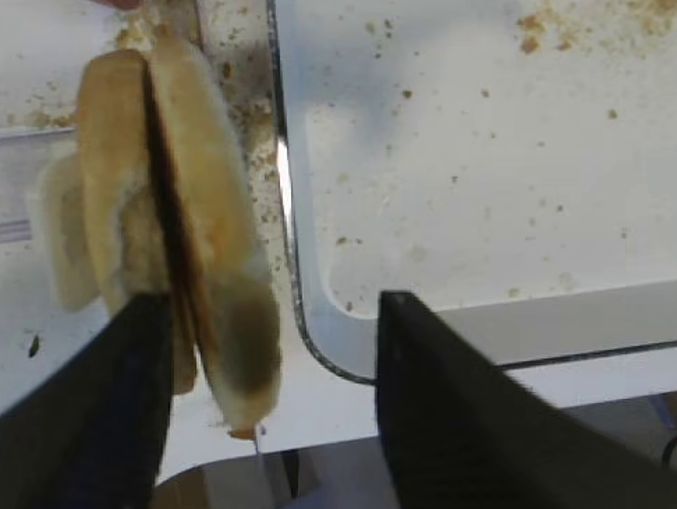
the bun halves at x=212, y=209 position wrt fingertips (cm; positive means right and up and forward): (-1.1, +2.1, +1.0)
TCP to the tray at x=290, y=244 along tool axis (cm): 8.6
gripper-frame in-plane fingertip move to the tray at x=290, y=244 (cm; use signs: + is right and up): (+0.6, -2.4)
